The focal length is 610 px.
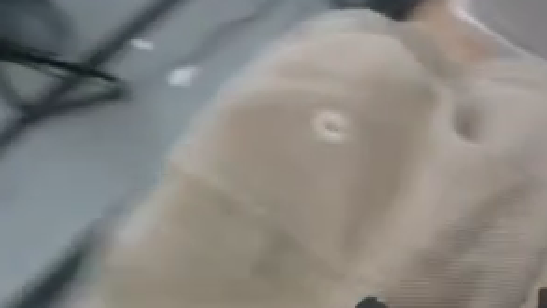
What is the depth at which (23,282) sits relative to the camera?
4.546 ft

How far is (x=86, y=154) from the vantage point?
151.3 centimetres

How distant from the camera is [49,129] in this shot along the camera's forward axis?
1586mm

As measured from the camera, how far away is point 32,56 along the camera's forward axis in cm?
152.6

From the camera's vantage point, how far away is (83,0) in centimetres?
180.6

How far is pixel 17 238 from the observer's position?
1451 mm

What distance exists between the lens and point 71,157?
1520 millimetres

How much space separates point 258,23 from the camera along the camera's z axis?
1556 mm

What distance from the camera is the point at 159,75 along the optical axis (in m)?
1.569
